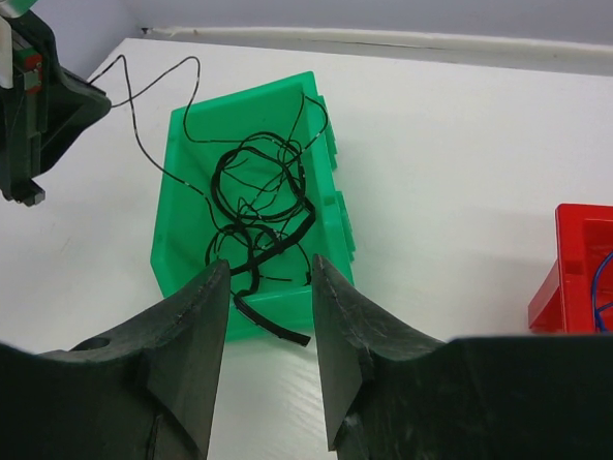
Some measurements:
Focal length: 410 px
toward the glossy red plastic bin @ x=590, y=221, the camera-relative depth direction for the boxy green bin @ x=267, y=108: closer
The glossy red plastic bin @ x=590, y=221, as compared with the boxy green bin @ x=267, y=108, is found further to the right in the image.
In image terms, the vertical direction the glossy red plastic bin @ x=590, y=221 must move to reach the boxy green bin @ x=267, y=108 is up.
